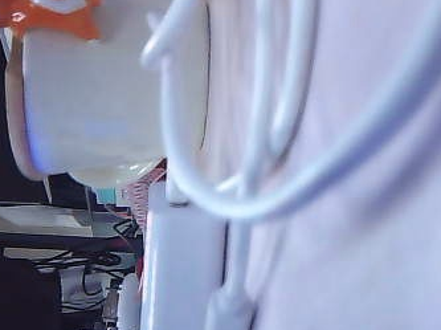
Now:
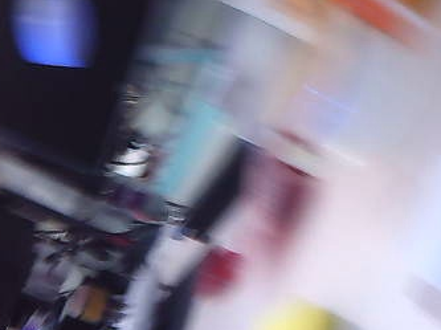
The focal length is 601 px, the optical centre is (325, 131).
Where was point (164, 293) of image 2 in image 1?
hidden
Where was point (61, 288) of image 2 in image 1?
[102, 294]
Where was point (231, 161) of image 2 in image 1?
hidden
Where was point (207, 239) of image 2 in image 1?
hidden
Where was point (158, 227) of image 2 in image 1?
hidden
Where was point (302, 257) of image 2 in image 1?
hidden
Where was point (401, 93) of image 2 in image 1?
[150, 93]
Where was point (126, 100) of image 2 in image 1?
hidden
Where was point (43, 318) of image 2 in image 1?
out of view
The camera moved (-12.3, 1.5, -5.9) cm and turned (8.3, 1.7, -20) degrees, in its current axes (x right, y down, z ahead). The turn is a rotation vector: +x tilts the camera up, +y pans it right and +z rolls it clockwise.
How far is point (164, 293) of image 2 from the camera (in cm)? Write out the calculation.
In image 1: hidden, so can't triangulate
Depth by eye ≈ 95.7 cm
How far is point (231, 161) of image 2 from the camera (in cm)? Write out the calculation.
In image 1: hidden, so can't triangulate
Depth by eye ≈ 75.4 cm
